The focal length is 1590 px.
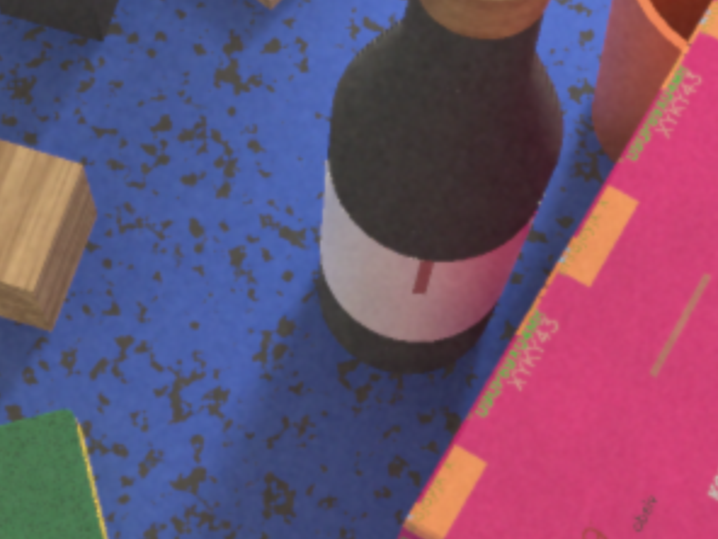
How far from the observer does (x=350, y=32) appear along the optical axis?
0.57 metres

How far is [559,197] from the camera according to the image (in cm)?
55.2

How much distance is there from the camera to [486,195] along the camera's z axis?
1.277 feet

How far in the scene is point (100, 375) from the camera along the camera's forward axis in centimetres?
52.4

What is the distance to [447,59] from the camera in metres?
0.34
